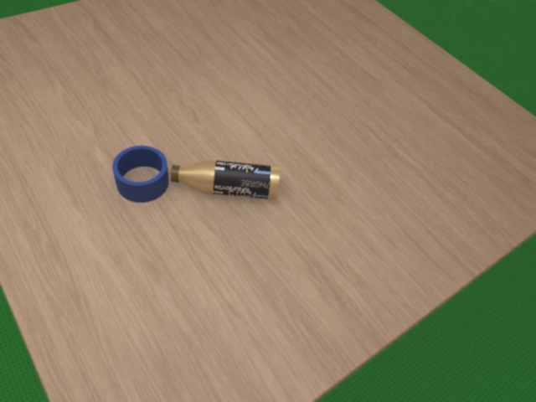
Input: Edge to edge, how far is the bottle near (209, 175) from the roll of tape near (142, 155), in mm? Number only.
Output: 7
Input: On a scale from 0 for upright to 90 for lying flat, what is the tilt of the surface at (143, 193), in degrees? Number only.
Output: 0
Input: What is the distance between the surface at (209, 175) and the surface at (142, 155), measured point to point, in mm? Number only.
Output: 138
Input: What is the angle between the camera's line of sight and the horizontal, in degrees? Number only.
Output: 52
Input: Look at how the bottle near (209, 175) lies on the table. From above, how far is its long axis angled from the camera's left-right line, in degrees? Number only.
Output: 2
